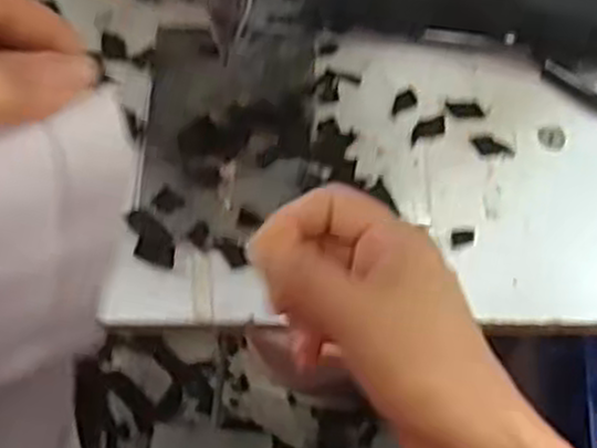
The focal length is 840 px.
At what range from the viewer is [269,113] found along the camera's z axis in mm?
473

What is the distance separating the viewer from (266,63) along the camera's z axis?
0.49m

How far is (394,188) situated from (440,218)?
3.0 cm

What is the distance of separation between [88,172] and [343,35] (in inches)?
9.81

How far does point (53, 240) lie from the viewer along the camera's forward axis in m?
0.31

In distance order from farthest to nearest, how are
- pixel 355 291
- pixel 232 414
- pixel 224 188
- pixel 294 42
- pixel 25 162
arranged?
pixel 232 414
pixel 294 42
pixel 224 188
pixel 355 291
pixel 25 162

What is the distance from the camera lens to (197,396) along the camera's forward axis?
109.0cm

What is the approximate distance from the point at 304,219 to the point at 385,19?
192 millimetres

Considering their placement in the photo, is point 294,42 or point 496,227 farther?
point 294,42

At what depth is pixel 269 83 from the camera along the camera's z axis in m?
0.48

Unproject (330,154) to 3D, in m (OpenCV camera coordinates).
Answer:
(0.018, -0.039, 0.462)

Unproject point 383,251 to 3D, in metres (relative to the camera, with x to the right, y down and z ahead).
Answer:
(0.035, 0.011, 0.342)

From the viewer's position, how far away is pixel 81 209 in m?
0.31

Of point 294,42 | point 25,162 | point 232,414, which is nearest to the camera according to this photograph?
point 25,162

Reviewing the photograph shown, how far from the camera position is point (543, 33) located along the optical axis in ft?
1.64

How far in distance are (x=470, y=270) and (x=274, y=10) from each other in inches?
7.80

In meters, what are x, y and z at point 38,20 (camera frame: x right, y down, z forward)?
(-0.086, -0.067, 0.278)

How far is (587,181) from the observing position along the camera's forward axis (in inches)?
18.41

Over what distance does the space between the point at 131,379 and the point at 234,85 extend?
703 millimetres

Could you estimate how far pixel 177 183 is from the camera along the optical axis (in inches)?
17.53

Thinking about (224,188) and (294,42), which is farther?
(294,42)

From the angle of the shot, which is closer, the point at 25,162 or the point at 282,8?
the point at 25,162
